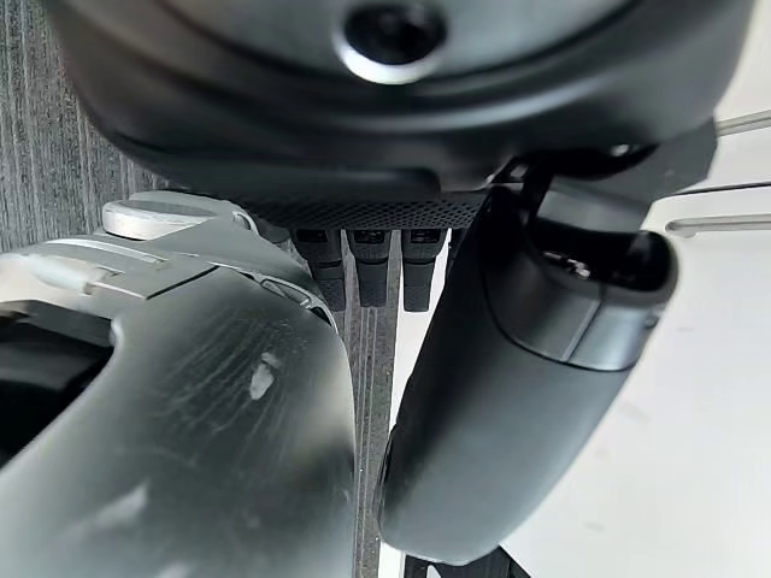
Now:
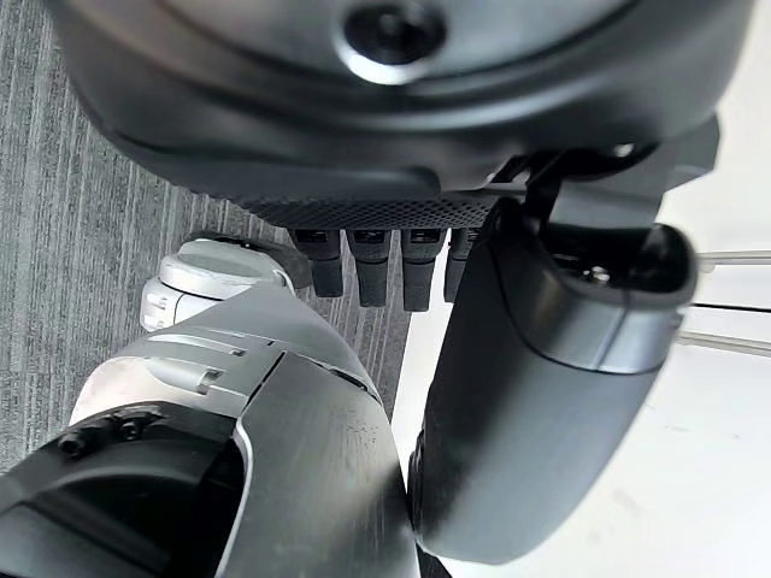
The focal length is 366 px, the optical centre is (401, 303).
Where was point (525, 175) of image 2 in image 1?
on the gripper
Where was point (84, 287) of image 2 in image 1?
hidden
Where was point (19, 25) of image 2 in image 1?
out of view
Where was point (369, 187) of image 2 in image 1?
on the gripper
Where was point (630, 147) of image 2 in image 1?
on the gripper
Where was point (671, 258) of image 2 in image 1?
on the gripper
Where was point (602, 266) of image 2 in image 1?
on the gripper
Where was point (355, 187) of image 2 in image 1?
on the gripper
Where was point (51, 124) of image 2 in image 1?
out of view
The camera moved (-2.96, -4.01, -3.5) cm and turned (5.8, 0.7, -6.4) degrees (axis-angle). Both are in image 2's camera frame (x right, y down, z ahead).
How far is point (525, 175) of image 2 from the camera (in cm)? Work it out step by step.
In image 1: it moves with the camera, so can't triangulate
Depth by eye ~ 6.1 cm
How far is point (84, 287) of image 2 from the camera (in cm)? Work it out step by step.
In image 1: hidden, so can't triangulate
Depth by eye ~ 53.8 cm
